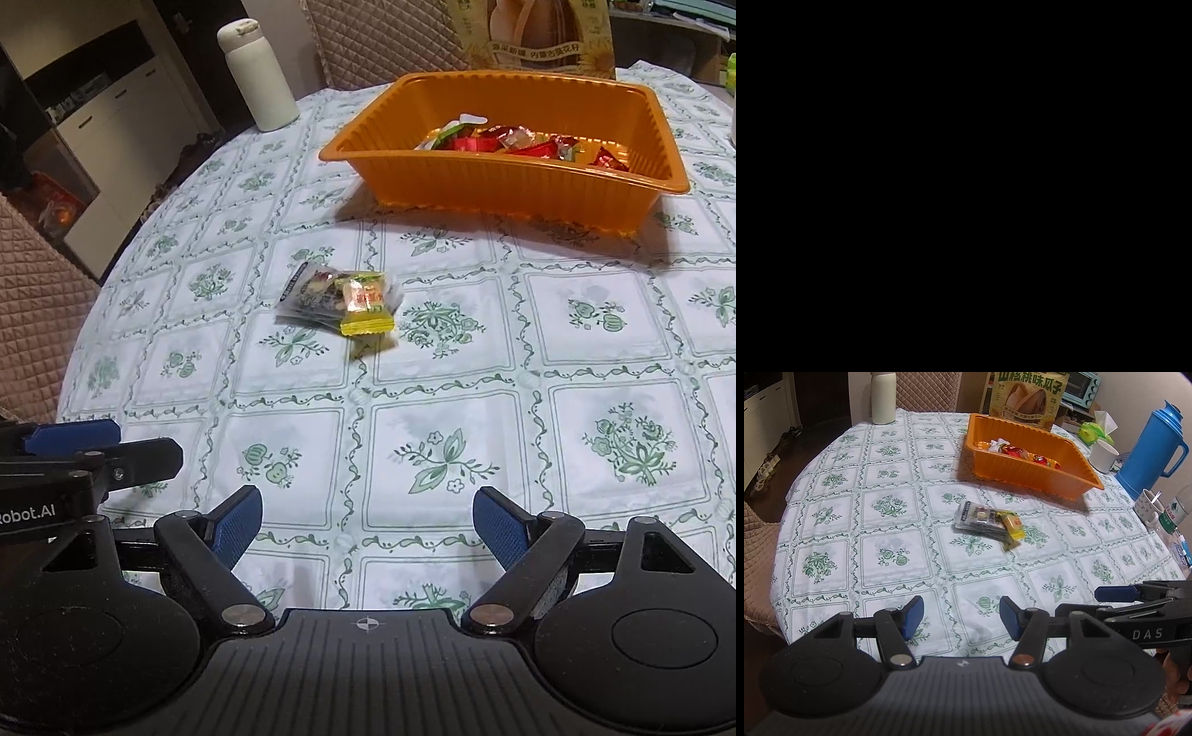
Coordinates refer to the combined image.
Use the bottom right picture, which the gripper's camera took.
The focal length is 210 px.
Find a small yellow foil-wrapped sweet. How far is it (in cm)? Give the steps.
Position in the image: (1012, 525)
Edge pixels: (1005, 511), (1021, 539)
Apparent size = √((1021 − 1005)² + (539 − 511)²) = 32 px
True size ≈ 4.4 cm
Depth = focal length × true size ÷ apparent size = 210 × 4.4 ÷ 32 = 28.9 cm
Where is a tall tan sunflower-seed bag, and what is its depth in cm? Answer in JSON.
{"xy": [1030, 397], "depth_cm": 43.1}
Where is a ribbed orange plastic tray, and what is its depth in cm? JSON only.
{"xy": [1026, 476], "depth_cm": 34.9}
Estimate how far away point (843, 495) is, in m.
0.295
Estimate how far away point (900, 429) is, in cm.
44.2
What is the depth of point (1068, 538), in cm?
31.4
